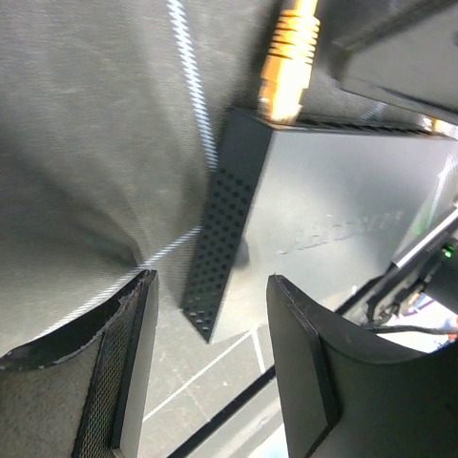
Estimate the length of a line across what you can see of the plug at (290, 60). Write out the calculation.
Real size: about 1.6 cm
Edge pixels: (266, 56), (311, 64)
Apparent size = sqrt((311 - 266)^2 + (64 - 56)^2) = 46 px
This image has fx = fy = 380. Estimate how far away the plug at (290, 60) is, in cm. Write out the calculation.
Distance = focal length * real size / apparent size = 380 * 1.6 / 46 = 13.2 cm
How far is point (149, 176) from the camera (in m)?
0.13
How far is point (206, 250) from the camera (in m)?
0.16
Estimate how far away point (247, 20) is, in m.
0.12
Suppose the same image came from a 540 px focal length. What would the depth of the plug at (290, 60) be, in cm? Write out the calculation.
Distance = focal length * real size / apparent size = 540 * 1.6 / 46 = 18.8 cm
